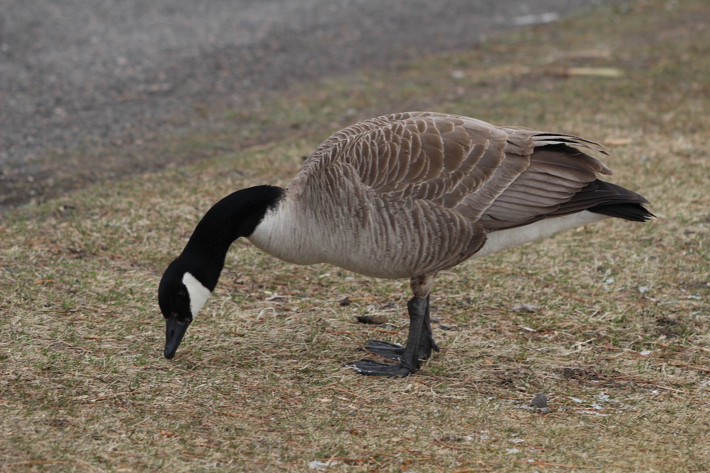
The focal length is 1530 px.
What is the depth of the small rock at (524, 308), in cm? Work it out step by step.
Edge pixels: (511, 308), (538, 309)
Real size ≈ 17.5 cm
Size in pixels = sqrt((538 - 511)^2 + (309 - 308)^2) = 27 px
Distance from the camera = focal length * real size / size in pixels = 1530 * 17.5 / 27 = 991.7 cm
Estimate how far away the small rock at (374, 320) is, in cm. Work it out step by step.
Edge pixels: (356, 318), (388, 320)
Real size ≈ 20.3 cm
Size in pixels = sqrt((388 - 356)^2 + (320 - 318)^2) = 32 px
Distance from the camera = focal length * real size / size in pixels = 1530 * 20.3 / 32 = 970.6 cm
